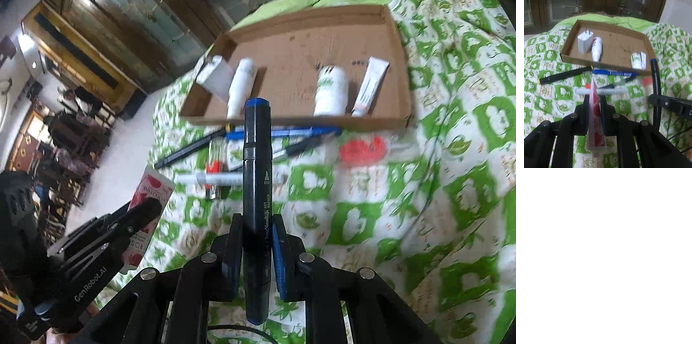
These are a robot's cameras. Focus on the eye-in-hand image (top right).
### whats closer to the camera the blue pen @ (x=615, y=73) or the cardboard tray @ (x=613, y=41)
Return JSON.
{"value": "blue pen"}

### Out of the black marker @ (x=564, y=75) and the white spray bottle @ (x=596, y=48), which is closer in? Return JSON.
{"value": "black marker"}

